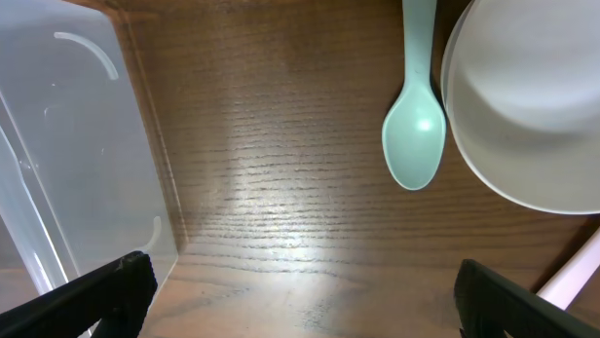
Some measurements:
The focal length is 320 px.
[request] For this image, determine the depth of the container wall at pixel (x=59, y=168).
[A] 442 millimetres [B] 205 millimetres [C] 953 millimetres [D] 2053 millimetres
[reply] B
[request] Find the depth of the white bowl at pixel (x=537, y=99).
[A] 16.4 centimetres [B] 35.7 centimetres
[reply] A
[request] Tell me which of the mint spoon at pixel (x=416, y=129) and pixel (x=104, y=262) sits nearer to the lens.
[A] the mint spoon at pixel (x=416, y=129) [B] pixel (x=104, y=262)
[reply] A
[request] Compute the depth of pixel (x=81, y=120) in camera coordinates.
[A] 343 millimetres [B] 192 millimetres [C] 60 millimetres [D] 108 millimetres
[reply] B
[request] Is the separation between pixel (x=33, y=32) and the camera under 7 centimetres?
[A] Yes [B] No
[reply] B
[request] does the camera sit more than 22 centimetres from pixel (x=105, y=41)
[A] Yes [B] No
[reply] B
